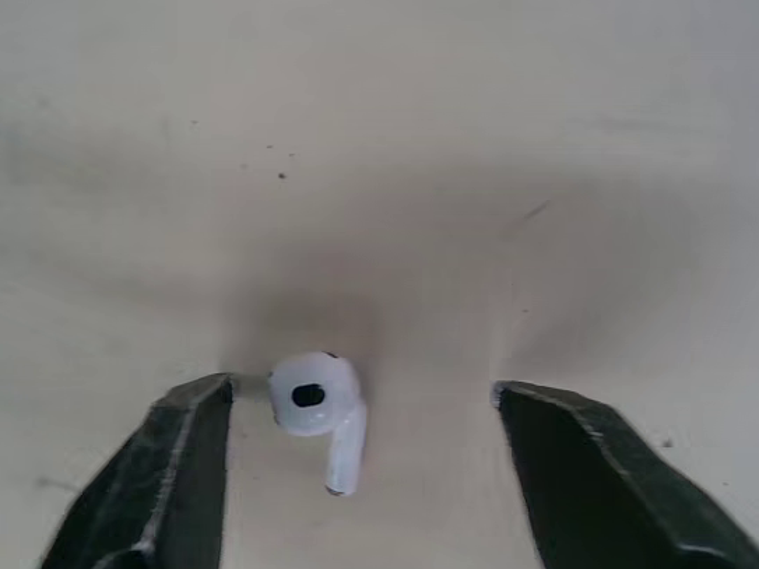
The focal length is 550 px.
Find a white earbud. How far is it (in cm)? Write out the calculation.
Pixel: (315, 387)
Opposite edges: (291, 434), (365, 413)
Apparent size = √((365 - 291)² + (434 - 413)²) = 77 px
Actual size ≈ 1.5 cm
Depth = focal length · actual size / apparent size = 550 · 1.5 / 77 = 10.7 cm
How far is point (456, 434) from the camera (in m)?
0.107
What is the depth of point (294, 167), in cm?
9.2
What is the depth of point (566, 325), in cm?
10.2
